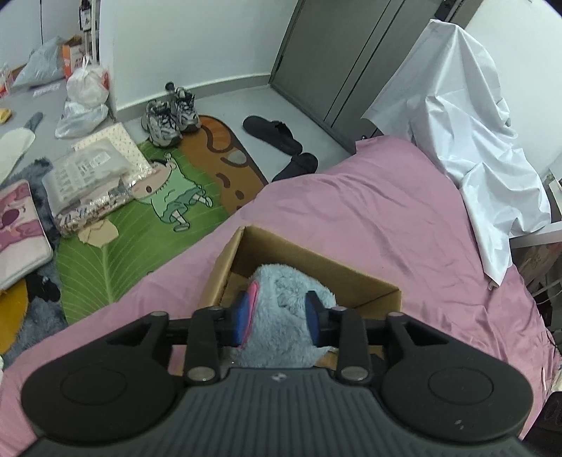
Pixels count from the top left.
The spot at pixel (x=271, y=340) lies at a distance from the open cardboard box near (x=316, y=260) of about 8.1 cm.
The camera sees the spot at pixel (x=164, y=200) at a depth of 78.6 cm.
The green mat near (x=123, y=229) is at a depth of 69.2 cm.
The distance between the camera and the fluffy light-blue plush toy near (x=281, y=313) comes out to 16.3 cm.
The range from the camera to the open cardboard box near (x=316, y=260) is 21.2 cm.
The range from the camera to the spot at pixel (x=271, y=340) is 15.4 cm.
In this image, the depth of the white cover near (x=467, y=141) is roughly 54.5 cm.
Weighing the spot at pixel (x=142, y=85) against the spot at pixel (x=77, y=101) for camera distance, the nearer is the spot at pixel (x=77, y=101).
